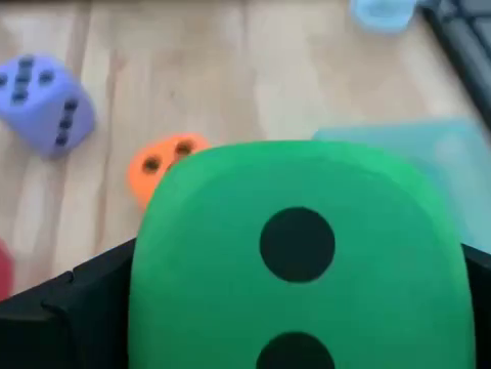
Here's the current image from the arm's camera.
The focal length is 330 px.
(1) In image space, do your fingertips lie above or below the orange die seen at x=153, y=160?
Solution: In the photo, the fingertips are below the orange die seen at x=153, y=160.
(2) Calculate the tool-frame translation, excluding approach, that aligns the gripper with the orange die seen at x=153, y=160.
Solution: To center the orange die seen at x=153, y=160 on the tool axis, the gripper moves 10.5cm to the left and 2.8cm down.
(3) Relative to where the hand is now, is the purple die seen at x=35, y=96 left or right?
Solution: Relative to the end effector, the purple die seen at x=35, y=96 falls on the left.
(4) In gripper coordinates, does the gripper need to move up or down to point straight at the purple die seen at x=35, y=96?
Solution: To aim directly at the purple die seen at x=35, y=96, the end effector must shift, in its own frame, up.
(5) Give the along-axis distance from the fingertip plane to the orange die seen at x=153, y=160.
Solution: Projected onto the approach axis, the distance from the fingertips to the orange die seen at x=153, y=160 comes to 19.9cm.
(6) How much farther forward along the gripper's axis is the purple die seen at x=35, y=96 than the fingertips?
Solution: Projected onto the approach axis, the distance from the fingertips to the purple die seen at x=35, y=96 comes to 24.4cm.
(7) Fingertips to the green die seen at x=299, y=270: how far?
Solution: The Euclidean distance from the gripper fingertips to the green die seen at x=299, y=270 is 4.3cm.
